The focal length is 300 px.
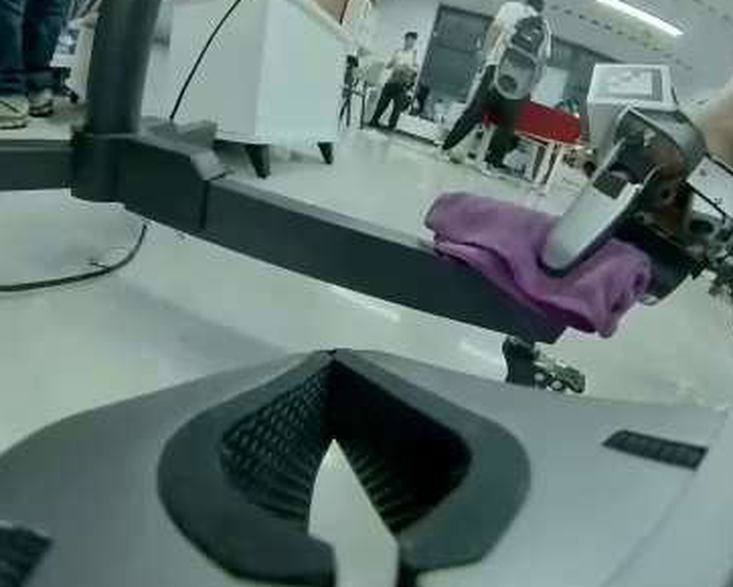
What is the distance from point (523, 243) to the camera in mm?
194

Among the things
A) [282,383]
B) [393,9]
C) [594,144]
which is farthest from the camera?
[393,9]

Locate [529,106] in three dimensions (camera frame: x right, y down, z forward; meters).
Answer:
(1.495, -1.529, 2.216)

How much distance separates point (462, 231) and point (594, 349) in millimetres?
344

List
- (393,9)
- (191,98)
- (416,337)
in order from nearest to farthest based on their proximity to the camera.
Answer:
(416,337) → (191,98) → (393,9)

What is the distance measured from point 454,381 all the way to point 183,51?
0.818 metres

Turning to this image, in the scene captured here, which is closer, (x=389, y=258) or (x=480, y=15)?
(x=389, y=258)

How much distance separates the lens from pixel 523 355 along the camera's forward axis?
27.1cm

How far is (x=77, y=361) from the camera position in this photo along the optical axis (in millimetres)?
166

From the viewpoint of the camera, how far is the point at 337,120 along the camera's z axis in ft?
2.839

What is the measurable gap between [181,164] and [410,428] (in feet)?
0.725

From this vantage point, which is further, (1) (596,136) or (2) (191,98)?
(2) (191,98)

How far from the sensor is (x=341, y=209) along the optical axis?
59.5 centimetres

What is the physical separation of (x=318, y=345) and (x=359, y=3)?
16.242ft

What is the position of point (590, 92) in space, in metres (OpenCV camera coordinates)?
(0.179, -0.138, 0.177)

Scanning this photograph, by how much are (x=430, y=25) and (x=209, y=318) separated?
5810mm

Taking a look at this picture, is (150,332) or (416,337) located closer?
(150,332)

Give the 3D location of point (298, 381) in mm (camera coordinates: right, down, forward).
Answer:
(-20, 27, 94)

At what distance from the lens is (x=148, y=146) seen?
0.586ft

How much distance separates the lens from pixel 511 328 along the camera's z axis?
25.1 centimetres

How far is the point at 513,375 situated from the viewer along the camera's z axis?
10.39 inches

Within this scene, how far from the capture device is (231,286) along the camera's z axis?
29.7 centimetres

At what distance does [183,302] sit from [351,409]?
218 mm
